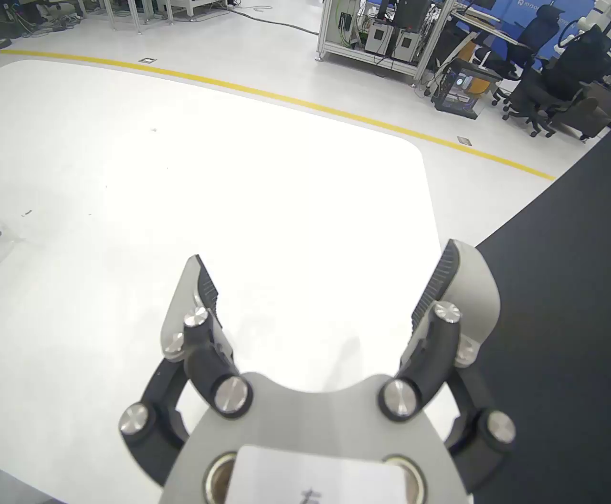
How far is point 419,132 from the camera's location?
2015 millimetres

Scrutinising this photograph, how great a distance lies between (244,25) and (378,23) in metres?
1.935

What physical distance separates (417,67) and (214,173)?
3144 mm

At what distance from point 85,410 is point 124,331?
65 millimetres

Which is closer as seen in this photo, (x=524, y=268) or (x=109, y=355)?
(x=109, y=355)

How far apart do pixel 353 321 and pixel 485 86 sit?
3127mm

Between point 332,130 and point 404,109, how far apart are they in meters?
2.253

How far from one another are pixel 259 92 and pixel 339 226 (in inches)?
83.43

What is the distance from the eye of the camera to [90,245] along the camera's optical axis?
238 mm

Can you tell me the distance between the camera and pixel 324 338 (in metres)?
0.224

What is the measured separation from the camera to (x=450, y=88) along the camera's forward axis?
2.220 m

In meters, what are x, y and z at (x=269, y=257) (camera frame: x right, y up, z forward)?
(-0.046, -0.022, 0.269)

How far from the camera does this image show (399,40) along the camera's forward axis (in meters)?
2.383

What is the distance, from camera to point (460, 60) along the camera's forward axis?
7.005 feet

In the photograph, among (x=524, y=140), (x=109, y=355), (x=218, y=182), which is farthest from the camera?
(x=524, y=140)

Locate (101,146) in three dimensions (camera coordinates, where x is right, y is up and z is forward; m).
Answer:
(-0.321, 0.140, 0.329)

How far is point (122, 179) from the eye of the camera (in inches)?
11.79

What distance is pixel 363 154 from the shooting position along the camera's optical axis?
42.6 cm

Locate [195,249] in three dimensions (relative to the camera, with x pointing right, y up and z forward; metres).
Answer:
(-0.130, -0.014, 0.258)

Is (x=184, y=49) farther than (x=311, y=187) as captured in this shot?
Yes

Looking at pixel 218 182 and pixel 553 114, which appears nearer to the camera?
pixel 218 182

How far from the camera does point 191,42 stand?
2379mm

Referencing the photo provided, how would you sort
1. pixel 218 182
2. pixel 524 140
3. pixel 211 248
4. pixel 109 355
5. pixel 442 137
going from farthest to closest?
pixel 524 140 → pixel 442 137 → pixel 218 182 → pixel 211 248 → pixel 109 355
